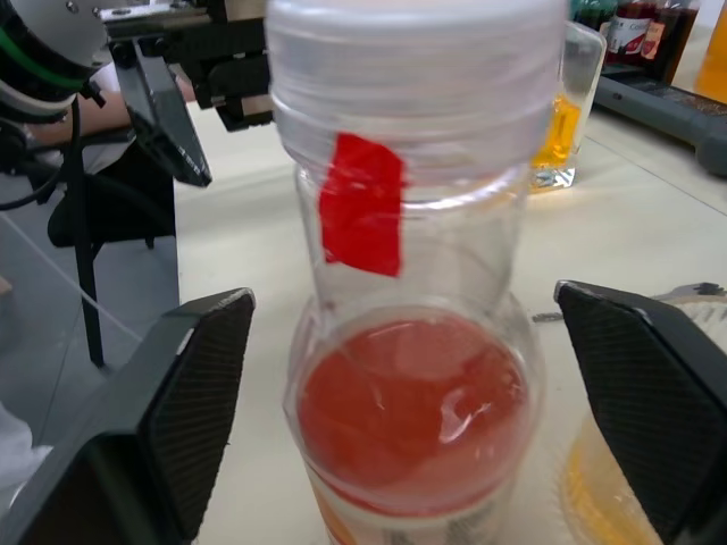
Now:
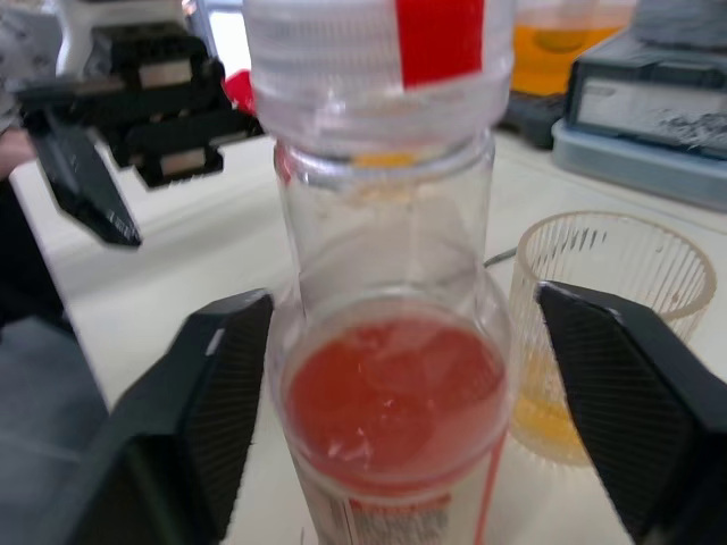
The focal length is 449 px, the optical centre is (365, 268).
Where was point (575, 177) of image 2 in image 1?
out of view
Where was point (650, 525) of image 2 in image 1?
on the gripper
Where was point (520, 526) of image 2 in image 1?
out of view
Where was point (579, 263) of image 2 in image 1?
hidden
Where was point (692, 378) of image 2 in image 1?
on the gripper
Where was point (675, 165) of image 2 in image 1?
out of view
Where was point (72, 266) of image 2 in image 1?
[189, 205]
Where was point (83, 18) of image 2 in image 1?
out of view
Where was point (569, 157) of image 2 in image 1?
out of view
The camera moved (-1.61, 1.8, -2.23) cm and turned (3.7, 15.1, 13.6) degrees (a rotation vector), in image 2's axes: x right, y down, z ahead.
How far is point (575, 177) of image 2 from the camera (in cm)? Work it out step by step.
In image 1: out of view, so can't triangulate
Depth by eye ≈ 40.5 cm
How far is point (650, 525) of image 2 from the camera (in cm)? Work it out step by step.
In image 1: it moves with the camera, so can't triangulate
Depth by eye ≈ 6.7 cm
